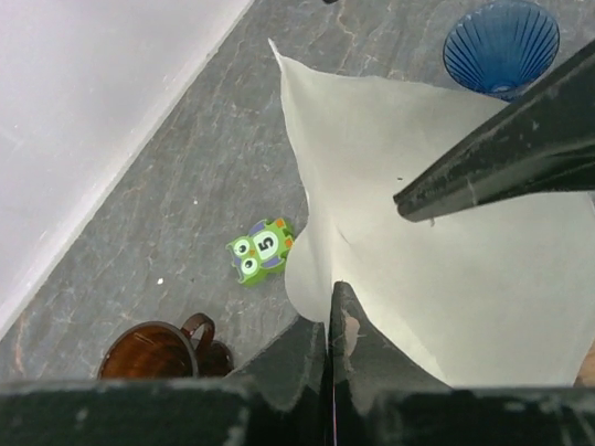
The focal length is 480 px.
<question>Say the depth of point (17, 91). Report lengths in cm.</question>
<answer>52.7</answer>
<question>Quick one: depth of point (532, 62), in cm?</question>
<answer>40.1</answer>
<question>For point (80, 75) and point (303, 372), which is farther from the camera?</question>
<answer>point (80, 75)</answer>
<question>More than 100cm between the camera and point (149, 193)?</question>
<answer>No.</answer>
